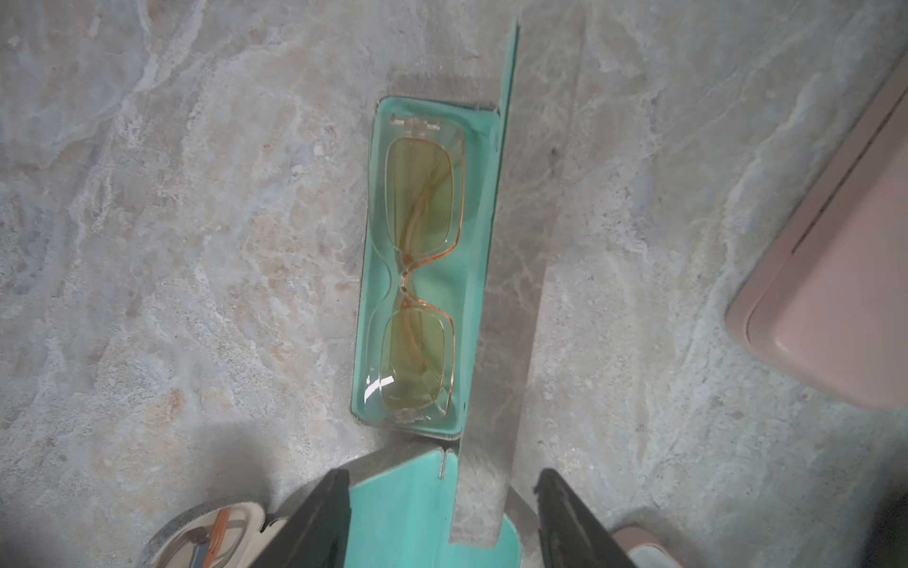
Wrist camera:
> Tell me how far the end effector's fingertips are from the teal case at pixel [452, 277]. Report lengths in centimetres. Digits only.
8.7
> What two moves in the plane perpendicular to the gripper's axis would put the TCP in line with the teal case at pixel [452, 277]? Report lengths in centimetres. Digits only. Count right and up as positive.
0.4, 2.4
